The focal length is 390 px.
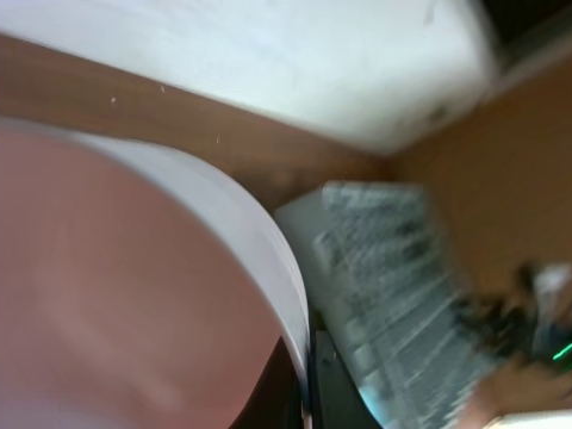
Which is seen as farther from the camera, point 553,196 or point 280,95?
point 553,196

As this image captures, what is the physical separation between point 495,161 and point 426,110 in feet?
1.064

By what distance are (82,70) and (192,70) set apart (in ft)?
0.495

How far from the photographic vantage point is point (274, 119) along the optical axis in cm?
79.7

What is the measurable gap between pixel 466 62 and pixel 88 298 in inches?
32.79

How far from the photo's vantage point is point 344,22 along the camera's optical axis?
55.2 cm

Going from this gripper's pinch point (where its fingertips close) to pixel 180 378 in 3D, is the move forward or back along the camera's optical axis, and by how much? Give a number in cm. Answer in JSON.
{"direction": "forward", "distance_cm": 5.4}

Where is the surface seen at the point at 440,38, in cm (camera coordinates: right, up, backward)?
(27.0, 30.7, -65.7)

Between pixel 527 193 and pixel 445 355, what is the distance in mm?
533

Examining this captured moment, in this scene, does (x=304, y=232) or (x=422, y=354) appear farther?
(x=422, y=354)

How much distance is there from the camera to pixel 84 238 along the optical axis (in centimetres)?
14.0

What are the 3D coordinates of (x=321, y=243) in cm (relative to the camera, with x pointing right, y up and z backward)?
(5.5, -4.5, -59.8)

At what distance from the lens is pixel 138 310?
0.494ft

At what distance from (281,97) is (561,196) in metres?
0.817

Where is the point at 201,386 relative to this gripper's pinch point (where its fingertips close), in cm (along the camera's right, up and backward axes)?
(-3.6, -3.1, -5.2)

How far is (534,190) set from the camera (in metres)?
1.024

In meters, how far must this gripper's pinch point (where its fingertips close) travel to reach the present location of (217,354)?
0.062

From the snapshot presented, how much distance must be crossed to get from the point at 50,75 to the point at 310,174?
53.6 centimetres

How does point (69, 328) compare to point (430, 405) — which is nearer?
point (69, 328)

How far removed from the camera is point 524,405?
0.981 meters

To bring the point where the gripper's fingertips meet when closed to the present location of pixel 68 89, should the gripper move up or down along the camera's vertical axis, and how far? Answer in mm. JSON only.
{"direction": "up", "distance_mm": 171}

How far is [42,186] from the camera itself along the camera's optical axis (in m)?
0.126

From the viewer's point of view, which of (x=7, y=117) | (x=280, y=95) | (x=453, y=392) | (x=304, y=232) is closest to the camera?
(x=7, y=117)

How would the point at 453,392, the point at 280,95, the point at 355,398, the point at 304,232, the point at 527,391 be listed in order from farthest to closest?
the point at 527,391 > the point at 453,392 > the point at 280,95 > the point at 304,232 > the point at 355,398

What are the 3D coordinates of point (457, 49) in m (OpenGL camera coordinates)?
(0.324, 0.313, -0.712)

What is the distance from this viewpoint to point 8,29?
0.409 m

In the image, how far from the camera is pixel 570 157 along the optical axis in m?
0.986
